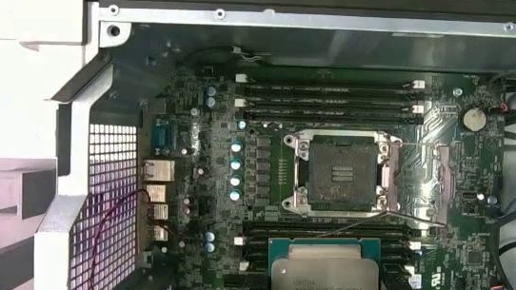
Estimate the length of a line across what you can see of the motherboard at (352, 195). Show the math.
True size ≈ 29.9 cm
Opposite edges: (149, 193), (497, 198)
Apparent size = √((497 − 149)² + (198 − 193)²) = 348 px
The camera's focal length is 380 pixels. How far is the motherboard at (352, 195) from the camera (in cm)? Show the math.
Depth = focal length × true size ÷ apparent size = 380 × 29.9 ÷ 348 = 32.6 cm
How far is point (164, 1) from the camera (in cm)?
17.7
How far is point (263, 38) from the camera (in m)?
0.249
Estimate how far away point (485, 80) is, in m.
0.333
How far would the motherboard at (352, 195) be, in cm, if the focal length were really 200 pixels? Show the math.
Depth = focal length × true size ÷ apparent size = 200 × 29.9 ÷ 348 = 17.2 cm
